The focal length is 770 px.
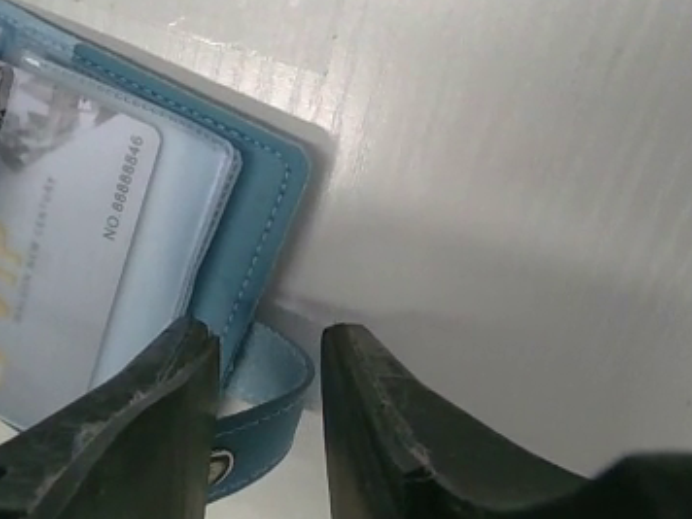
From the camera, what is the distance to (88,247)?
6.58 inches

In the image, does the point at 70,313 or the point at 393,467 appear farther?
the point at 70,313

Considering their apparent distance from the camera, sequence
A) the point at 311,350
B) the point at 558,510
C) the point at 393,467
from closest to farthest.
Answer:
the point at 558,510
the point at 393,467
the point at 311,350

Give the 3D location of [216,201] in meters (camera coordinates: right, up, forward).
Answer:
(-0.027, 0.012, 0.160)

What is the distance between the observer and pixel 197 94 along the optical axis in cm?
16.2

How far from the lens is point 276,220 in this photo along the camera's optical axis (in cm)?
16.4

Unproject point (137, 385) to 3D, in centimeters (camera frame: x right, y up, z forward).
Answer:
(-2.8, -1.7, 10.2)

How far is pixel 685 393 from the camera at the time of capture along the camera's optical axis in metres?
0.16

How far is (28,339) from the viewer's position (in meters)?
0.18

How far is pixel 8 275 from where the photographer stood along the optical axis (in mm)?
173

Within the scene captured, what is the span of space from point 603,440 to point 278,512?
0.08 m

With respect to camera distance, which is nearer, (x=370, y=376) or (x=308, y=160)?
(x=370, y=376)

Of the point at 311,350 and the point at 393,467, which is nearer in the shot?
the point at 393,467

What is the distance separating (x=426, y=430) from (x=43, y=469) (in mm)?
42

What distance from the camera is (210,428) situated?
14.3cm

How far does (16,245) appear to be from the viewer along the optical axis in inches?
6.68

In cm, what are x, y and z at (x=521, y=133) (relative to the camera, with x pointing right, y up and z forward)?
(3.4, 2.5, 15.2)

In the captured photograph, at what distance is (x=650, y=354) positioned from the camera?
0.16m

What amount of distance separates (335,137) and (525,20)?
4.3 centimetres

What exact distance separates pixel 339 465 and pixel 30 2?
0.397 ft

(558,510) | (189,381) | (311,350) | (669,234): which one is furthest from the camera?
(311,350)

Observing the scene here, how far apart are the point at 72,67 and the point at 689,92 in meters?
0.12

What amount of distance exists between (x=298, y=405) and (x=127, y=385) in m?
0.07
